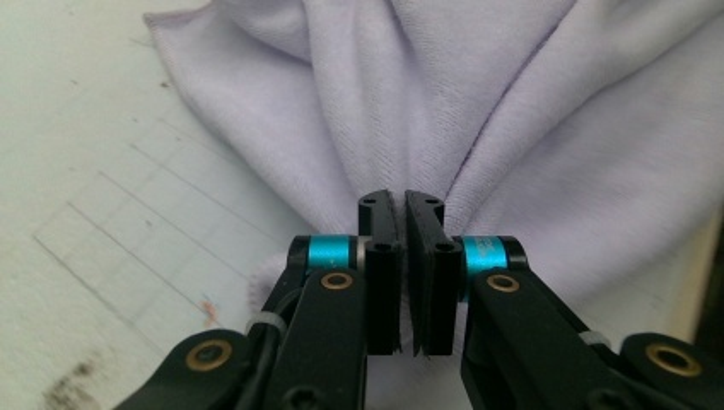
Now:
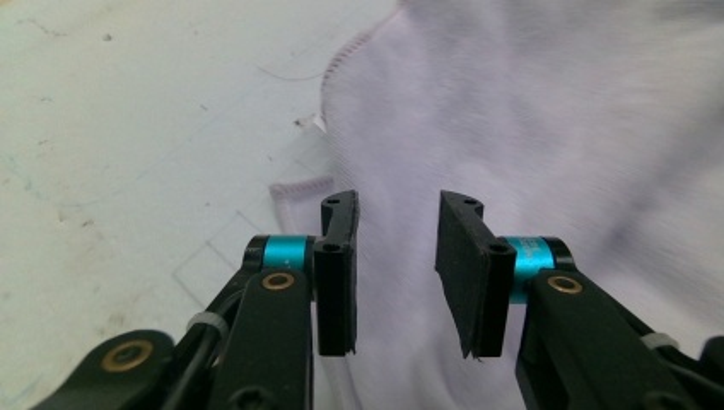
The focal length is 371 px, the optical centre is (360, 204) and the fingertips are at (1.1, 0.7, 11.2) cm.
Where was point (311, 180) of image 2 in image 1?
[173, 134]
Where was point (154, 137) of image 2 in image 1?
[24, 115]
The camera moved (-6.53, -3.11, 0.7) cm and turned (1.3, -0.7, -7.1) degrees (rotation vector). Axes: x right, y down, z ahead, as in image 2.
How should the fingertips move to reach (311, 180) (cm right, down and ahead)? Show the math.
Same point in image 1: (173, 134)
Lens distortion: small
Without the rotation = (173, 134) rotated by (-1.3, 0.7, 7.1) degrees = (189, 121)
Parallax in x = 189 - 311 = -122 px
Pixels from centre = 189 - 360 = -171 px
Depth = (focal length * move right - pixels from centre * move ahead) / parallax = (371 * (-6.53) - (-171) * 0.7) / (-122) = (-2422.63 - (-119.7)) / (-122) = -2302.93 / (-122) = 18.9 cm
Right of the camera = (x - centre x) * depth / focal length = (311 - 360) * 18.9 / 371 = -2.5 cm
Down from the camera = (y - centre y) * depth / focal length = (180 - 204) * 18.9 / 371 = -1.2 cm
Offset = (right, down, depth) - fingertips = (-2.5, -1.2, 18.9) - (1.1, 0.7, 11.2) = (-3.6, -1.9, 7.7) cm
If I closed now, would that point be between the fingertips? no
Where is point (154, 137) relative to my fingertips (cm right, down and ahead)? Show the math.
Same point in image 1: (24, 115)
Lens distortion: small
Without the rotation = (24, 115) rotated by (-1.3, 0.7, 7.1) degrees = (47, 85)
Parallax in x = 47 - 154 = -107 px
Pixels from centre = 47 - 360 = -313 px
Depth = (focal length * move right - pixels from centre * move ahead) / parallax = (371 * (-6.53) - (-313) * 0.7) / (-107) = (-2422.63 - (-219.1)) / (-107) = -2203.53 / (-107) = 20.6 cm
Right of the camera = (x - centre x) * depth / focal length = (154 - 360) * 20.6 / 371 = -11.4 cm
Down from the camera = (y - centre y) * depth / focal length = (137 - 204) * 20.6 / 371 = -3.7 cm
Offset = (right, down, depth) - fingertips = (-11.4, -3.7, 20.6) - (1.1, 0.7, 11.2) = (-12.5, -4.4, 9.4) cm
If I closed now, would that point be between the fingertips? no
